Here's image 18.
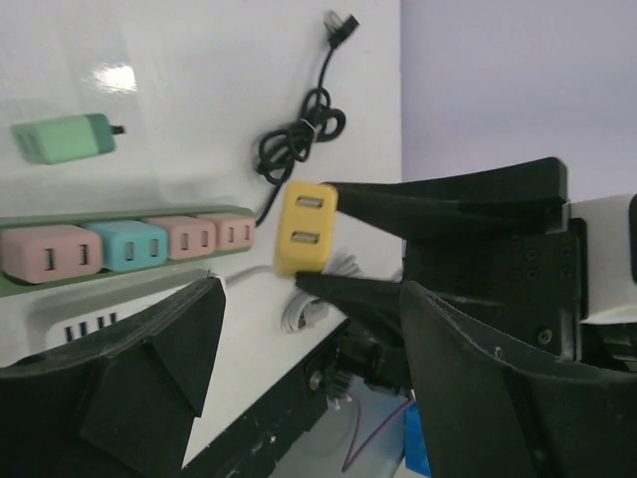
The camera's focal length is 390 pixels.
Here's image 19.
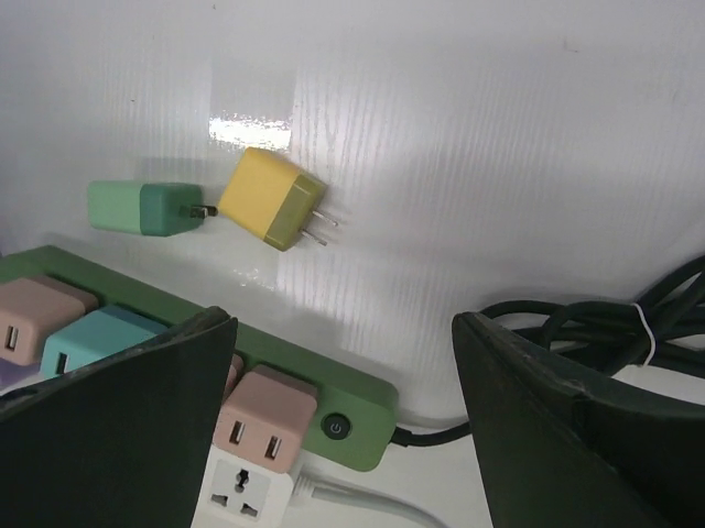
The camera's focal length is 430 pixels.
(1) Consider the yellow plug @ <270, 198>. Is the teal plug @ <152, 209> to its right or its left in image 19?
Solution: Left.
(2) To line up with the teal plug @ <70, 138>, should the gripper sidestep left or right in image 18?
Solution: Left.
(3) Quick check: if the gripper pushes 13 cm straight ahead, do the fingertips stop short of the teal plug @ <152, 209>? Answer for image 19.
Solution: No.
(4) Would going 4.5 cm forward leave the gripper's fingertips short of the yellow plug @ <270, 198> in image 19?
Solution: Yes.
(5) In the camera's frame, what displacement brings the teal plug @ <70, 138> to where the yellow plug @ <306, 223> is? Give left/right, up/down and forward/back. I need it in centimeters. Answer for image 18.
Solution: Right: 15.3 cm, down: 5.7 cm and back: 6.2 cm.
